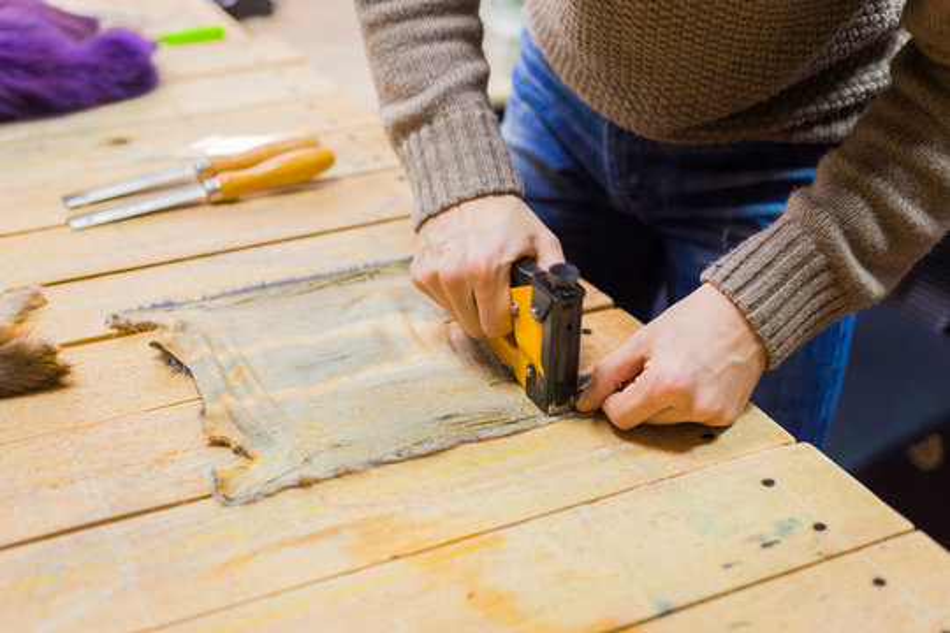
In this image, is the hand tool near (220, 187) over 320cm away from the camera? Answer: No.
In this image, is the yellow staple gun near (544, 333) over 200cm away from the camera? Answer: No.
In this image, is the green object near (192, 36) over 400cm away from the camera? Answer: No.
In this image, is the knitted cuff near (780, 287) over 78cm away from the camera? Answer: Yes.
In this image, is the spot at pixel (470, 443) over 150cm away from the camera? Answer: No.
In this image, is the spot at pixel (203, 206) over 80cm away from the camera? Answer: Yes.
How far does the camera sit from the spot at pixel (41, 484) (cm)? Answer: 104
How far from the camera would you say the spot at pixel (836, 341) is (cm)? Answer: 130
